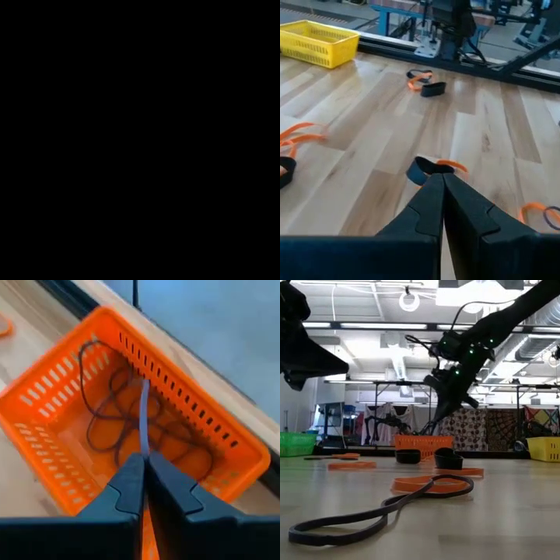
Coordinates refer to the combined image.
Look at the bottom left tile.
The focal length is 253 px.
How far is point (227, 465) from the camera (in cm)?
17.7
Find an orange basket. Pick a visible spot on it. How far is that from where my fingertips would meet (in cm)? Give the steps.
Where the fingertips would meet: at (148, 462), depth ≈ 10.9 cm
Orange basket: at (57, 412), depth ≈ 22.0 cm
Ahead = object depth − fingertip depth = 22.0 − 10.9 = 11.1 cm
Right of the fingertips ≈ -6.9 cm
Down from the fingertips ≈ -2.4 cm
Total distance = √(ahead² + right² + down²) = √(11.1² + (-6.9)² + (-2.4)²) = 13.3 cm
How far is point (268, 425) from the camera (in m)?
0.195
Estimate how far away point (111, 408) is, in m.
0.217
